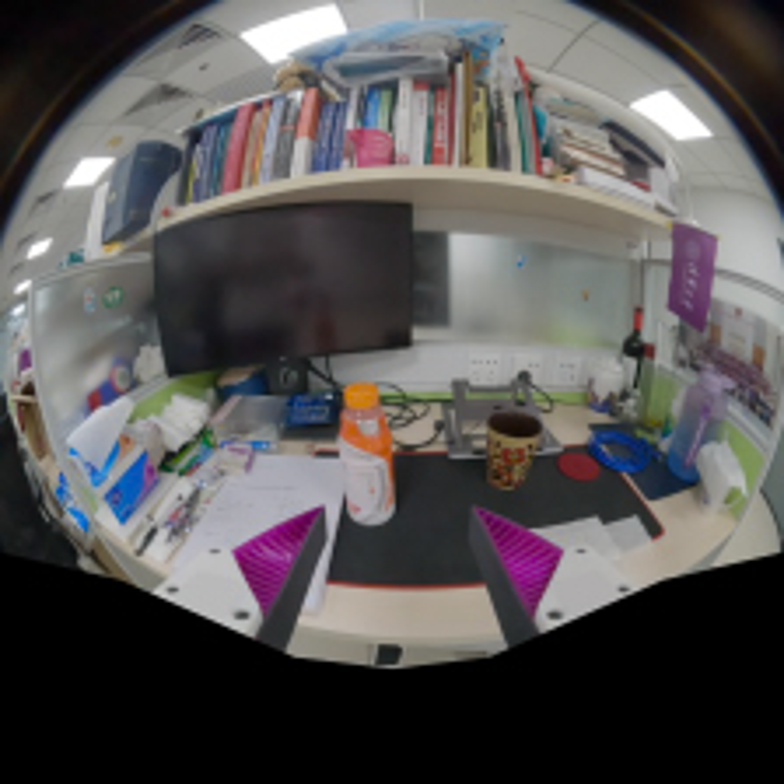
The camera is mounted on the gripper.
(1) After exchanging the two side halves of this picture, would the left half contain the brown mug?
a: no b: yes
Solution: b: yes
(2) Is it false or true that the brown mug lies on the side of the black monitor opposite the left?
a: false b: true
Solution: b: true
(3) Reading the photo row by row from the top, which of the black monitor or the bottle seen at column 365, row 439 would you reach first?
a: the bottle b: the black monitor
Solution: b: the black monitor
